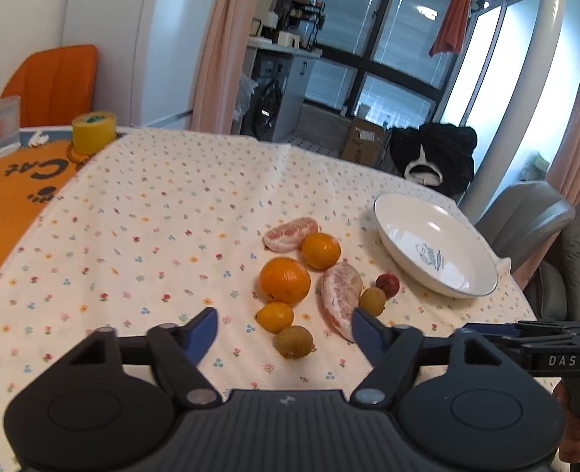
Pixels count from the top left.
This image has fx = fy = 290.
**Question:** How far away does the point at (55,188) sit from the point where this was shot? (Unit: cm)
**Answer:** I'd say 28.2 cm.

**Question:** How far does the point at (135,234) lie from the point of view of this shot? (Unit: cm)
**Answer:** 26.0 cm, roughly.

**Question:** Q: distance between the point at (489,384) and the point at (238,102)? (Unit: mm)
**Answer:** 1570 mm or so.

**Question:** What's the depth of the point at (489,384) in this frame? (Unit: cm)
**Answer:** I'd estimate 5.3 cm.

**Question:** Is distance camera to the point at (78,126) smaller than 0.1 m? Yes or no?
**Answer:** no

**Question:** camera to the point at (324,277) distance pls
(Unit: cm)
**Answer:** Roughly 26.2 cm from the viewpoint.

